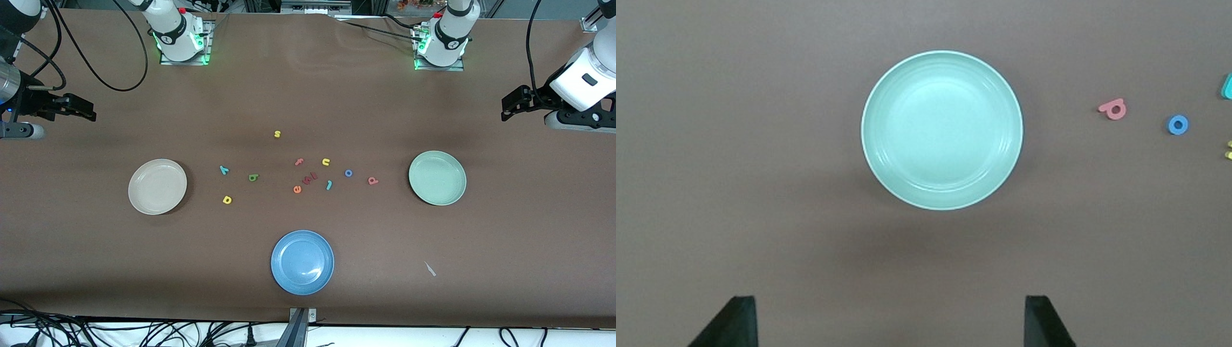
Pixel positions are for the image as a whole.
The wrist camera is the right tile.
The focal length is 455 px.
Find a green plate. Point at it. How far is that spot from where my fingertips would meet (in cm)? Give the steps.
Where the fingertips would meet: pixel (892, 306), depth ≈ 16.4 cm
Green plate: pixel (941, 129), depth ≈ 57.5 cm
Forward = object depth - fingertip depth = 57.5 - 16.4 = 41.1 cm
Right of the fingertips ≈ 3.8 cm
Down from the fingertips ≈ -6.8 cm
Total distance = √(forward² + right² + down²) = √(41.1² + 3.8² + (-6.8)²) = 41.8 cm
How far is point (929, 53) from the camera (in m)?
0.537
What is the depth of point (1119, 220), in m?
0.598
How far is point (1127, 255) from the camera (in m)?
0.605
